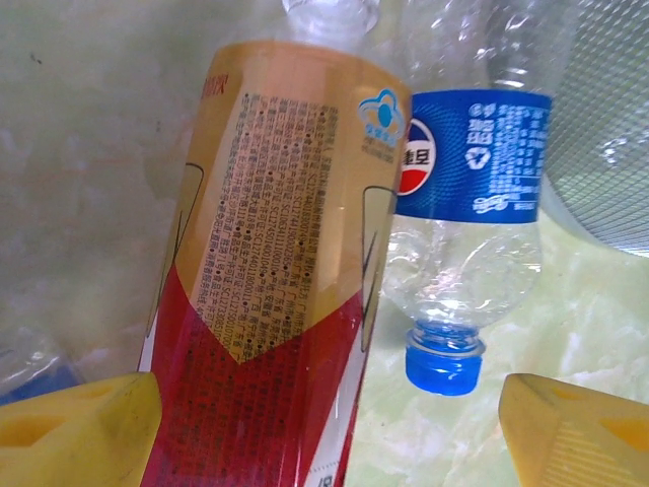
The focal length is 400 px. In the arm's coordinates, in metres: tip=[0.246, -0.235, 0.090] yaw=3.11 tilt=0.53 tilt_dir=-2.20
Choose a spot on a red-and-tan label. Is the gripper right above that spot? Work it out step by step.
Red-and-tan label: at (274, 274)
Spot straight below the gripper: (325, 363)
Offset right in the image ≈ -0.012 m
Offset up in the image ≈ 0.022 m
Image right, in the arm's axes = (cos(yaw), sin(yaw)) = (cos(3.11), sin(3.11)) = (-1.000, 0.032)
Image up, in the arm's axes = (-sin(yaw), cos(yaw)) = (-0.032, -1.000)
Move = offset right · image right + offset up · image up = -0.012 · (-1.000, 0.032) + 0.022 · (-0.032, -1.000) = (0.011, -0.022) m
Goal = tip + move = (0.246, -0.235) + (0.011, -0.022) = (0.257, -0.257) m
Length of the move = √(0.011² + (-0.022)²) = 0.025 m
Lined up (within 0.02 m)? 0.025 ≥ 0.02, so no
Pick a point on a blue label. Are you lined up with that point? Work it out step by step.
Blue label: at (469, 167)
Spot straight below the gripper: (325, 363)
Offset right in the image ≈ 0.052 m
Offset up in the image ≈ 0.052 m
Image right, in the arm's axes = (cos(yaw), sin(yaw)) = (cos(3.11), sin(3.11)) = (-1.000, 0.032)
Image up, in the arm's axes = (-sin(yaw), cos(yaw)) = (-0.032, -1.000)
Move = offset right · image right + offset up · image up = 0.052 · (-1.000, 0.032) + 0.052 · (-0.032, -1.000) = (-0.054, -0.050) m
Goal = tip + move = (0.246, -0.235) + (-0.054, -0.050) = (0.192, -0.285) m
Length of the move = √((-0.054)² + (-0.050)²) = 0.074 m
Lined up (within 0.02 m)? 0.074 ≥ 0.02, so no
